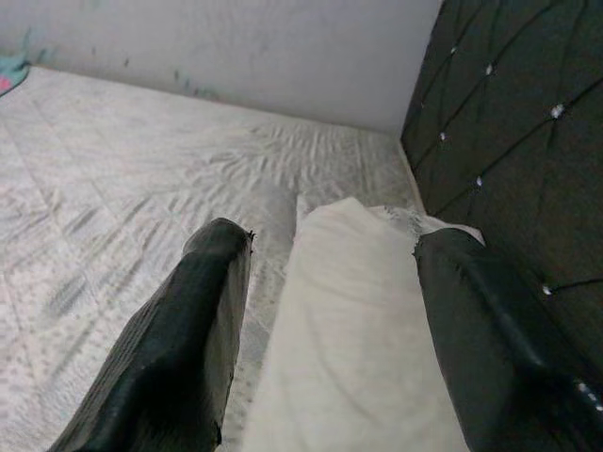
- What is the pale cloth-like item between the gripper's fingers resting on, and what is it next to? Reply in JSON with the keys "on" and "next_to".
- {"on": "light patterned quilted surface", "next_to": "dark tufted panel"}
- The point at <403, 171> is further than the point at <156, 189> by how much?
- By about 0.283 m.
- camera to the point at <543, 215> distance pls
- Approximately 0.532 m.
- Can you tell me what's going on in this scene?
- Two dark gripper fingers reach over a light, patterned quilted surface that looks like a mattress. A plain off-white cloth-like item lies between them. A pale wall with some marks is at the back, and a dark tufted panel with shiny studs rises on the right.
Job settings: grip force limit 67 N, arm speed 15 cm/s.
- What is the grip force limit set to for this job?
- 67 N
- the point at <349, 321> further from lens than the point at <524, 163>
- no
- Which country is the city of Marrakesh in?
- Marrakesh is in Morocco.
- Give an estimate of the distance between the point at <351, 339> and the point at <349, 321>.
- About 0.026 m, straight-line.
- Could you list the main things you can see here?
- Gripper fingers, off-white cloth-like item, quilted surface, tufted panel, wall
